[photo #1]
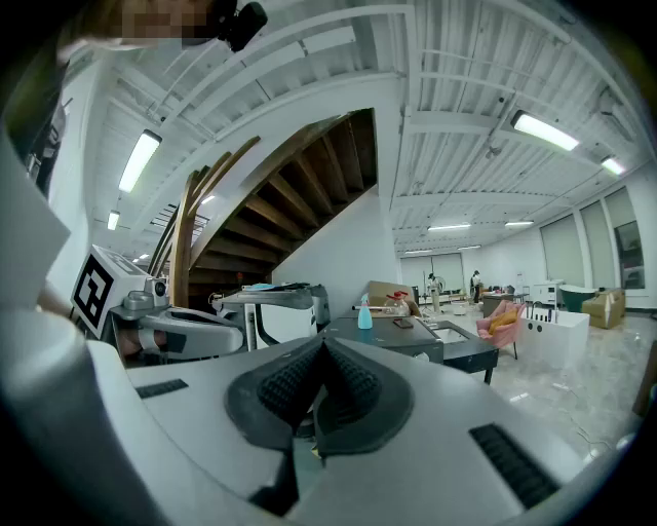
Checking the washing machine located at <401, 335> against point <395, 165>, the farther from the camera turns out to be point <395, 165>.
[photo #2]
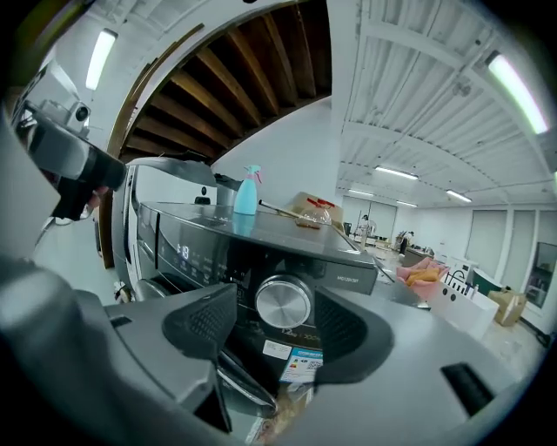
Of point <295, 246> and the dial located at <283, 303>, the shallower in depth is the dial located at <283, 303>.
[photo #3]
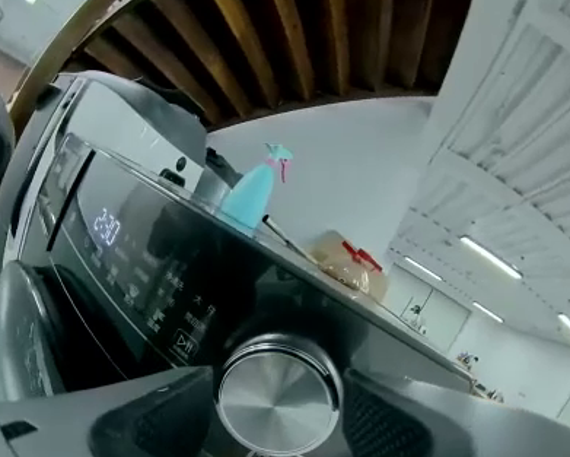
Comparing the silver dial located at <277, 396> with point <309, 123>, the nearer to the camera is the silver dial located at <277, 396>.
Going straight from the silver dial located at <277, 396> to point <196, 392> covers 0.03 m.
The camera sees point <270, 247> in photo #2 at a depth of 0.15 m.
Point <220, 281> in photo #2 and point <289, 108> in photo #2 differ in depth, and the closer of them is point <220, 281> in photo #2.
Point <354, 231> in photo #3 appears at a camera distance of 1.69 m.
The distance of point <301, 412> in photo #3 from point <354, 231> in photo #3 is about 1.71 m.
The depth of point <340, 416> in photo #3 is 0.07 m.
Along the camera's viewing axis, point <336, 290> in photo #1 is 2.17 m out.
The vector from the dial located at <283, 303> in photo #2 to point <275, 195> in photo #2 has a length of 1.65 m.
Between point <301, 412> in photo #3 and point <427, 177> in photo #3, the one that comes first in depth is point <301, 412> in photo #3.
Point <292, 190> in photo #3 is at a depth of 1.75 m.
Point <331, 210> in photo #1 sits 2.08 m from the camera.
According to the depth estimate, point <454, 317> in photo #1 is 4.10 m from the camera.
